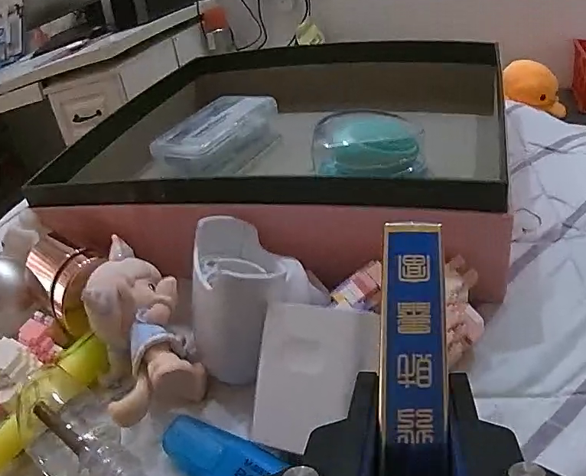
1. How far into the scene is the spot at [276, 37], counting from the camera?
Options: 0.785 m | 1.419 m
1.419 m
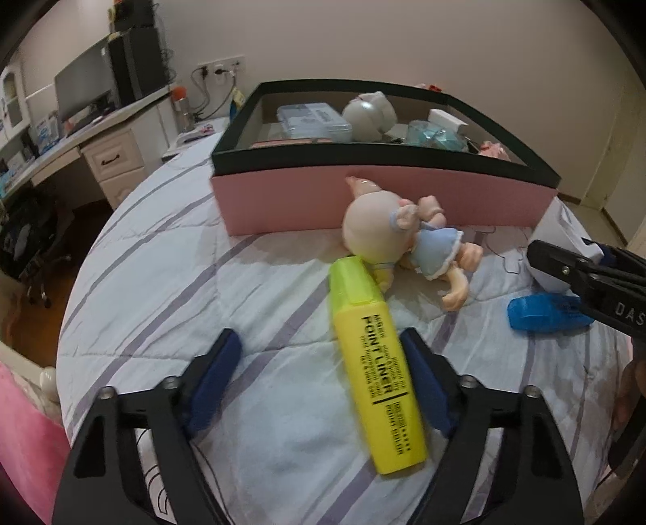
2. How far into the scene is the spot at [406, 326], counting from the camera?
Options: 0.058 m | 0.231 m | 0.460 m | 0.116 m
0.116 m
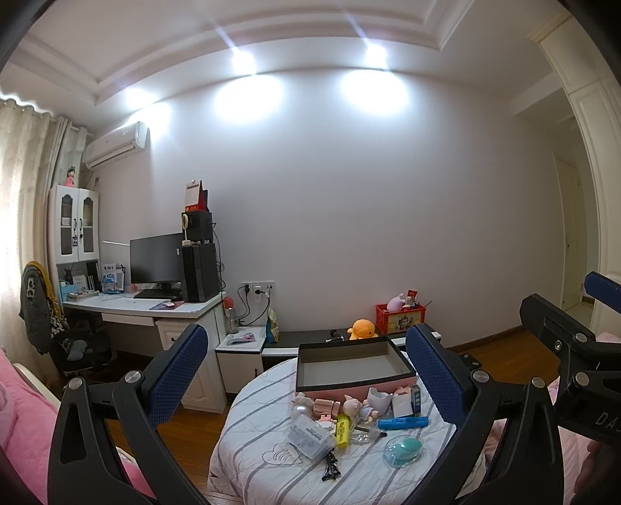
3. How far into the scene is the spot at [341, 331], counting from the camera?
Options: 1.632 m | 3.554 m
1.632 m
